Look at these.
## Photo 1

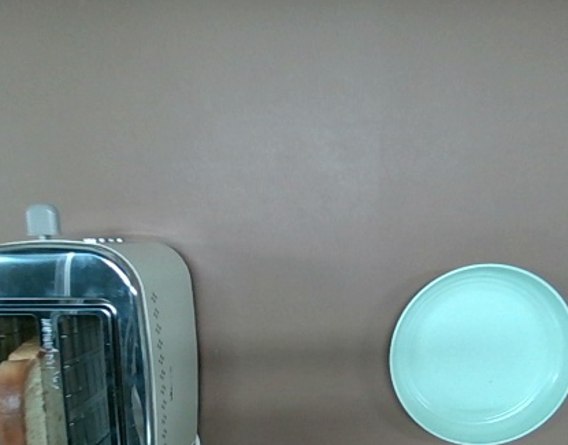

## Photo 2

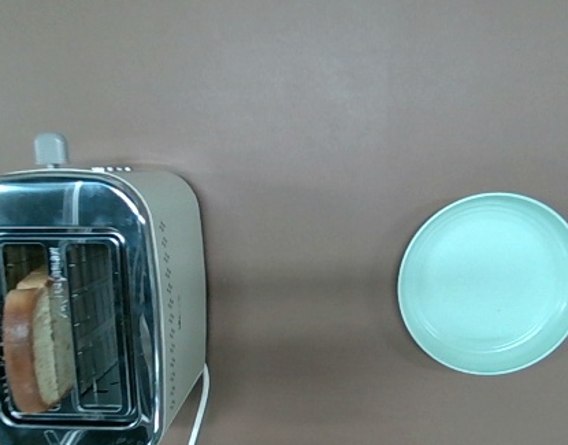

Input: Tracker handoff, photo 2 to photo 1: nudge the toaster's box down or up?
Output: down
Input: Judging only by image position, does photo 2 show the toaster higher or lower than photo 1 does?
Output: higher
